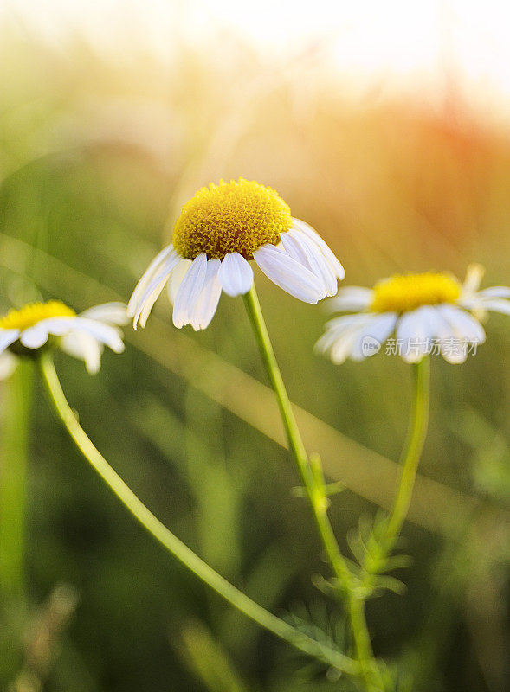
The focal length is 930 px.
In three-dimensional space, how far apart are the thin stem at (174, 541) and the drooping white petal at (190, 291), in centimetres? 2.6
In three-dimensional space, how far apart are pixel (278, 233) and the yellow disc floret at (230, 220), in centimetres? 0.5
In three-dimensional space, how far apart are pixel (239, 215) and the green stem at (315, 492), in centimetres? 2.7
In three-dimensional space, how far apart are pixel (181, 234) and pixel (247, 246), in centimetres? 0.7
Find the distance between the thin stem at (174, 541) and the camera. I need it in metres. 0.093
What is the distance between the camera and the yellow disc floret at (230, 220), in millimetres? 87
